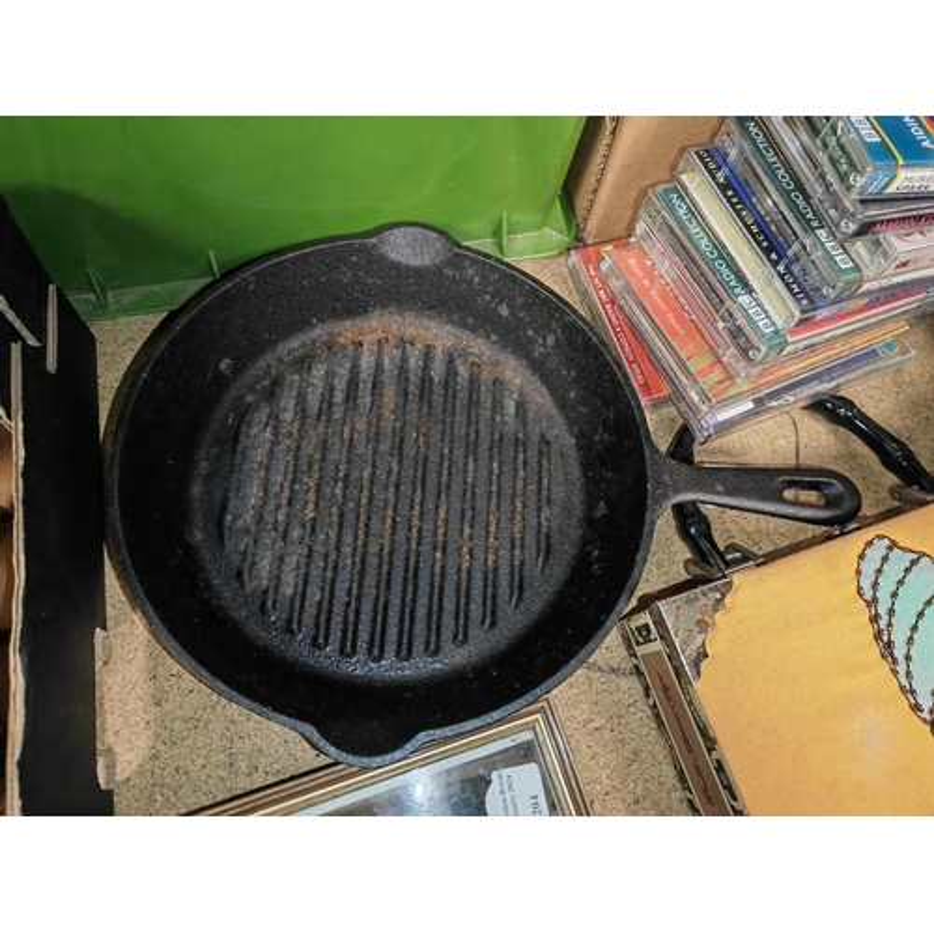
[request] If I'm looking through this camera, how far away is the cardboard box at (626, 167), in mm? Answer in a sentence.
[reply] Seen from the camera, the cardboard box at (626, 167) lies at a depth of 748 mm.
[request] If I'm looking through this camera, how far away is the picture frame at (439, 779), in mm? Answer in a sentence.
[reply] Seen from the camera, the picture frame at (439, 779) lies at a depth of 711 mm.
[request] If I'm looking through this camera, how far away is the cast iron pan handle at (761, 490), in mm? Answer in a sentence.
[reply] Seen from the camera, the cast iron pan handle at (761, 490) lies at a depth of 668 mm.
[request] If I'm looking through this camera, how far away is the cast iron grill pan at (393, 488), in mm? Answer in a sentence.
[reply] Seen from the camera, the cast iron grill pan at (393, 488) lies at a depth of 717 mm.
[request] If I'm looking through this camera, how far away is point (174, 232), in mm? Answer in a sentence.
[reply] Seen from the camera, point (174, 232) lies at a depth of 720 mm.
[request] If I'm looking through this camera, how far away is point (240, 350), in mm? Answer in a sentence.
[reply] Seen from the camera, point (240, 350) lies at a depth of 726 mm.
